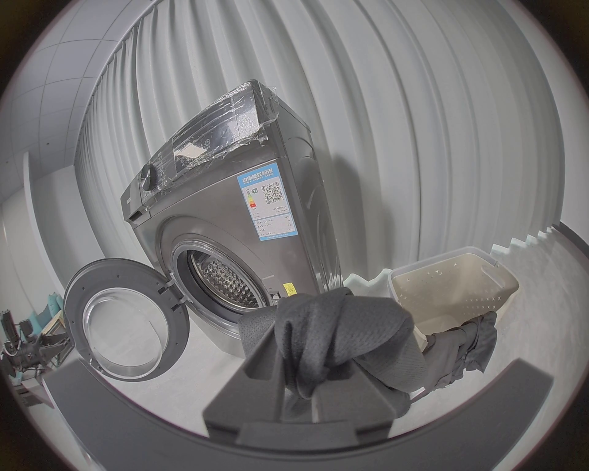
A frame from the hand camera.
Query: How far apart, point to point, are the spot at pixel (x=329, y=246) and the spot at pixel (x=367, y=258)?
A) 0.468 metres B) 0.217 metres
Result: A
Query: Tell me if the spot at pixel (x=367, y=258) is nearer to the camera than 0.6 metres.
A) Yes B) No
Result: B
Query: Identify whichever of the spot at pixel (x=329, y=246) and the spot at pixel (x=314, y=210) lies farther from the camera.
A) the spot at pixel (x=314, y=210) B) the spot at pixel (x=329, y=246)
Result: B
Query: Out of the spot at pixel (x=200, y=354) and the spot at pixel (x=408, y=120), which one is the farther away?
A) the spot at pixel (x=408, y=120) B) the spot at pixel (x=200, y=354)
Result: B
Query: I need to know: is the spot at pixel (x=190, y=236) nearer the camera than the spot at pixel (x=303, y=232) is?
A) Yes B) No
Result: B
